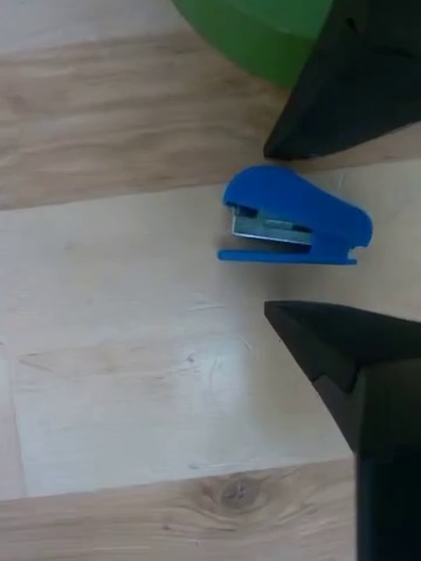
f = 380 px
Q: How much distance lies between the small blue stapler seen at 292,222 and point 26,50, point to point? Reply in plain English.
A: roughly 9.3 centimeters
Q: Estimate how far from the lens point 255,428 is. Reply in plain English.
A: About 11.6 centimeters.
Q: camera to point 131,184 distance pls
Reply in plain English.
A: I'd estimate 11.1 centimeters.
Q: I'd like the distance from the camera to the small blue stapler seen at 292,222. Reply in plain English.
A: Its depth is about 10.1 centimeters.
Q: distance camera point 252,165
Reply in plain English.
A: Point 252,165 sits about 11.0 centimeters away.
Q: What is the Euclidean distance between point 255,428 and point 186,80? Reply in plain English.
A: roughly 10.6 centimeters
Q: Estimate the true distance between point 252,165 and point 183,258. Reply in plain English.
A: That's roughly 3.4 centimeters.
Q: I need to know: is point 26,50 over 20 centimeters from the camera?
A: Nope.
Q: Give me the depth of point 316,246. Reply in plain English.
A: That's 10.0 centimeters.
